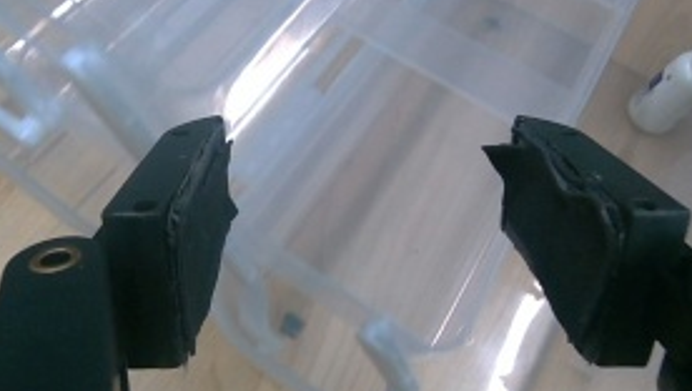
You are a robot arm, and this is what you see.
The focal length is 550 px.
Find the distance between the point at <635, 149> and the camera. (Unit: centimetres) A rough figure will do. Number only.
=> 36
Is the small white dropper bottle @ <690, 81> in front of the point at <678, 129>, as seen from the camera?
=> yes
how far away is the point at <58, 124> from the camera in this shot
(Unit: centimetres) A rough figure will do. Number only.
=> 31
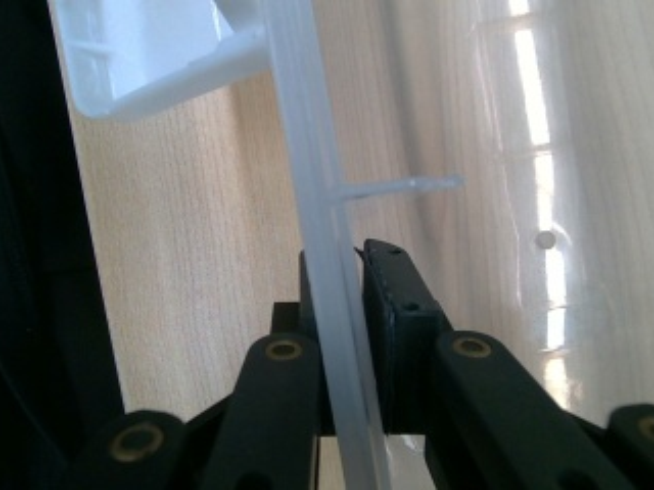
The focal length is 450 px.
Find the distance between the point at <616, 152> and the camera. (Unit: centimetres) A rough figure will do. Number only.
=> 15
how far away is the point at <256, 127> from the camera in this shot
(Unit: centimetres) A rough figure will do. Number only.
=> 15
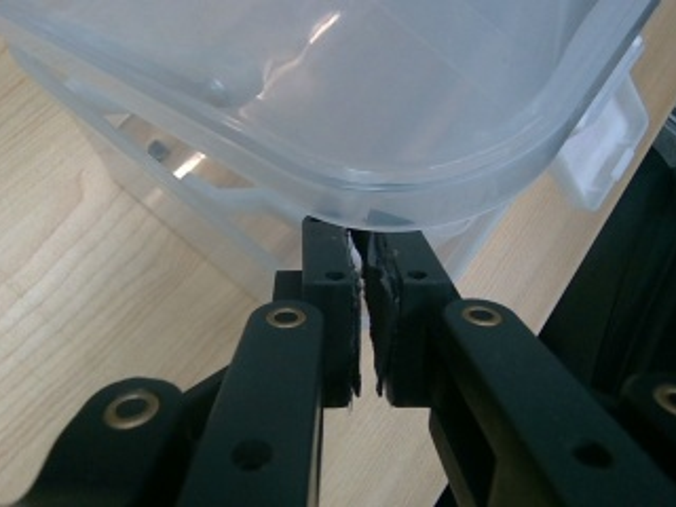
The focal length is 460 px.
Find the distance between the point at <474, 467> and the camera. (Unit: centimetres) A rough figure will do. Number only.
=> 7
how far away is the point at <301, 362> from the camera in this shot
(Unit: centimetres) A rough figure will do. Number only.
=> 7
